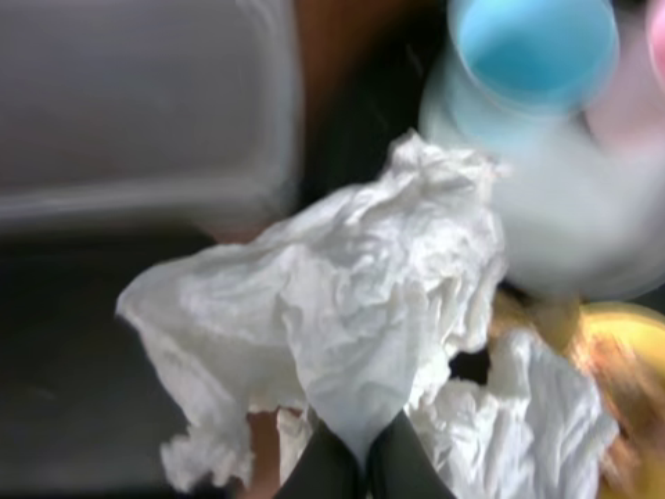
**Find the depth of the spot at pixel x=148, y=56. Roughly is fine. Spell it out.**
thirty-one centimetres

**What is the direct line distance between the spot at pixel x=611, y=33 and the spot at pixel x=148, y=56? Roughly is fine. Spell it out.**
twenty-eight centimetres

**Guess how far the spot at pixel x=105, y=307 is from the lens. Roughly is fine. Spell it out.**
thirty centimetres

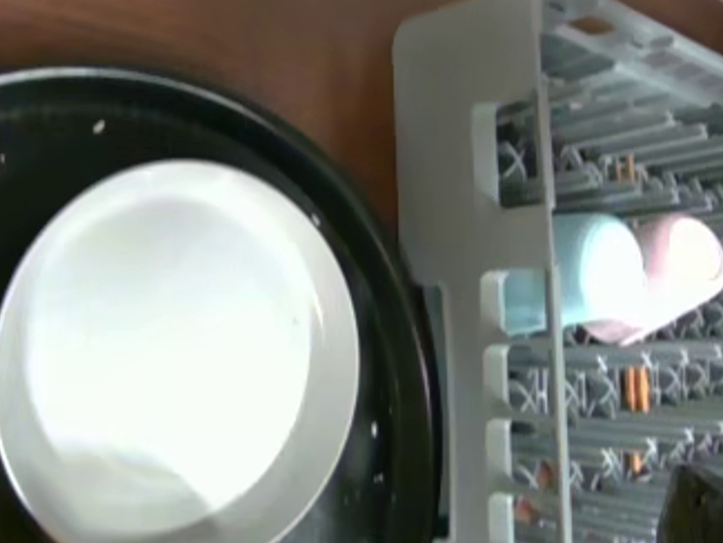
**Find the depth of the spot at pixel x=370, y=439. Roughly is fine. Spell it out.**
forty-two centimetres

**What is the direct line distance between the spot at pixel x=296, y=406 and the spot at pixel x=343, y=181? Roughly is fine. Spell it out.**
twelve centimetres

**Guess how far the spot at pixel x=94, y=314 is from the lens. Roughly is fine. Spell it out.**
thirty-one centimetres

